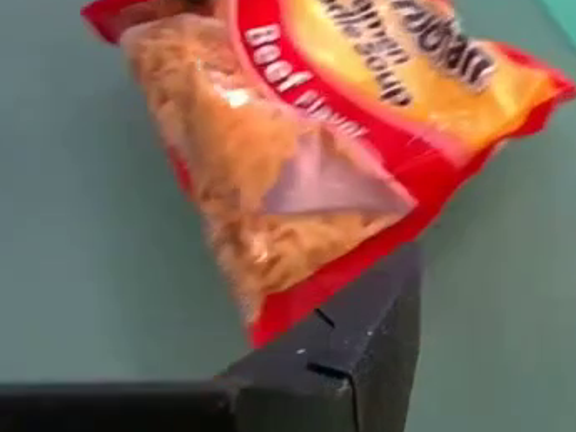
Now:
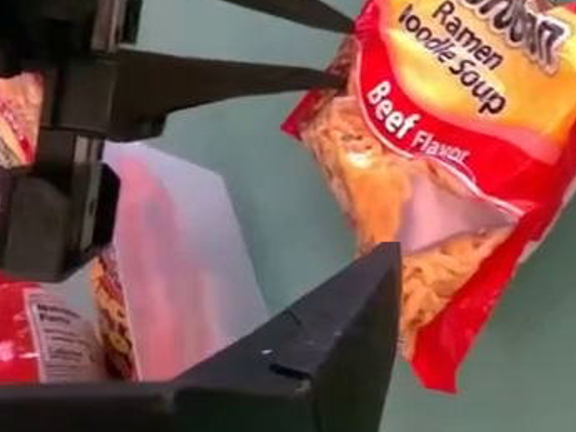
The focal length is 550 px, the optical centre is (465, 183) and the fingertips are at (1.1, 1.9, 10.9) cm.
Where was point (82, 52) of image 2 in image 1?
out of view
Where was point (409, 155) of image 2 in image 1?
[294, 112]
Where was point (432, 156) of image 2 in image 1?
[322, 121]
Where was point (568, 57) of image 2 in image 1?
[492, 87]
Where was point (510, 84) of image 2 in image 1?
[419, 85]
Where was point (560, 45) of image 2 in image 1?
[488, 74]
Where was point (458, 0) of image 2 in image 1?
out of view
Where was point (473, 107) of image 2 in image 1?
[375, 91]
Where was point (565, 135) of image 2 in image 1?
[478, 151]
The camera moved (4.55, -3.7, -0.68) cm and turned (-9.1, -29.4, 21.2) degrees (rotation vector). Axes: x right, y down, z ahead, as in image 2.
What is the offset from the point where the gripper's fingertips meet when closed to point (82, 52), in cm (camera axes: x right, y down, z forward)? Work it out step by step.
Same point in image 1: out of view, so can't triangulate
Depth ~ 16.5 cm
Right of the camera = (x - centre x) * depth / focal length = (82 - 465) * 16.5 / 550 = -11.5 cm
Down from the camera = (y - centre y) * depth / focal length = (52 - 183) * 16.5 / 550 = -3.9 cm
Offset = (right, down, depth) - fingertips = (-11.5, -3.9, 16.5) - (1.1, 1.9, 10.9) = (-12.6, -5.8, 5.6) cm
Between the fingers? no
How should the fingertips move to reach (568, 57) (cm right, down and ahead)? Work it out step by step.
Same point in image 1: (492, 87)
Lens distortion: small
With the camera's turn undone = (492, 87) rotated by (9.1, 29.4, -21.2) degrees = (746, -93)
Parallax in x = 746 - 568 = 178 px
Pixels from centre = 746 - 465 = 281 px
Depth = (focal length * move right - pixels from centre * move ahead) / parallax = (550 * 4.55 - 281 * (-0.68)) / 178 = (2502.5 - (-191.08)) / 178 = 2693.58 / 178 = 15.1 cm
Right of the camera = (x - centre x) * depth / focal length = (568 - 465) * 15.1 / 550 = 2.8 cm
Down from the camera = (y - centre y) * depth / focal length = (57 - 183) * 15.1 / 550 = -3.5 cm
Offset = (right, down, depth) - fingertips = (2.8, -3.5, 15.1) - (1.1, 1.9, 10.9) = (1.7, -5.4, 4.2) cm
Between the fingers? no
